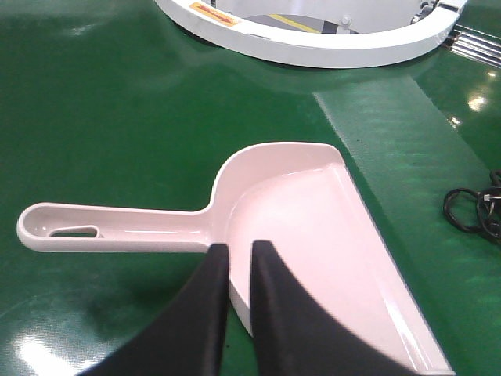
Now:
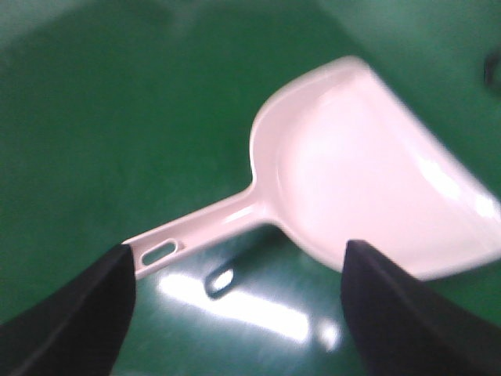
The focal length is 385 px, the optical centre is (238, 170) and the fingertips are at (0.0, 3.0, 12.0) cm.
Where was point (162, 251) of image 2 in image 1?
[78, 234]
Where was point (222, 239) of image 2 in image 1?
[152, 247]
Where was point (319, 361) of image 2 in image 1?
out of view
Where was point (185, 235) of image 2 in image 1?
[115, 226]
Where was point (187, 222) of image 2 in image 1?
[124, 214]
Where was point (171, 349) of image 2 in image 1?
out of view
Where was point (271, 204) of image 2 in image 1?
[214, 237]
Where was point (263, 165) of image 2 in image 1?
[224, 195]
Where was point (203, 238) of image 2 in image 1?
[131, 238]
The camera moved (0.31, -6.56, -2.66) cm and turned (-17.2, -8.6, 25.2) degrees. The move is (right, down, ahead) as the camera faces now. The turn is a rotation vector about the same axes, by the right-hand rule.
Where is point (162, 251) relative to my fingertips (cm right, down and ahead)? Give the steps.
Same point in image 1: (78, 234)
Lens distortion: small
With the camera's turn undone = (78, 234) rotated by (17.2, 8.6, -25.2) degrees = (159, 167)
Shift in y = 167 - 251 = -84 px
Pixels from centre = 167 - 170 = -3 px
Depth = (focal length * move down - pixels from centre * move ahead) / shift = (385 * (-6.56) - (-3) * (-2.66)) / (-84) = (-2525.6 - 7.98) / (-84) = -2533.58 / (-84) = 30.2 cm
Right of the camera = (x - centre x) * depth / focal length = (162 - 238) * 30.2 / 385 = -6.0 cm
Down from the camera = (y - centre y) * depth / focal length = (251 - 170) * 30.2 / 385 = 6.4 cm
From the fingertips = (right, down, depth) - fingertips = (-6.0, 6.4, 30.2) - (0.0, 3.0, 12.0) = (-6.0, 3.4, 18.2) cm
Between the fingers? no
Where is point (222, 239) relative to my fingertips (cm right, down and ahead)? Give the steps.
Same point in image 1: (152, 247)
Lens distortion: small
With the camera's turn undone = (152, 247) rotated by (17.2, 8.6, -25.2) degrees = (226, 149)
Shift in y = 149 - 239 = -90 px
Pixels from centre = 149 - 170 = -21 px
Depth = (focal length * move down - pixels from centre * move ahead) / shift = (385 * (-6.56) - (-21) * (-2.66)) / (-90) = (-2525.6 - 55.86) / (-90) = -2581.46 / (-90) = 28.7 cm
Right of the camera = (x - centre x) * depth / focal length = (222 - 238) * 28.7 / 385 = -1.2 cm
Down from the camera = (y - centre y) * depth / focal length = (239 - 170) * 28.7 / 385 = 5.1 cm
From the fingertips = (right, down, depth) - fingertips = (-1.2, 5.1, 28.7) - (0.0, 3.0, 12.0) = (-1.2, 2.1, 16.7) cm
Between the fingers? no
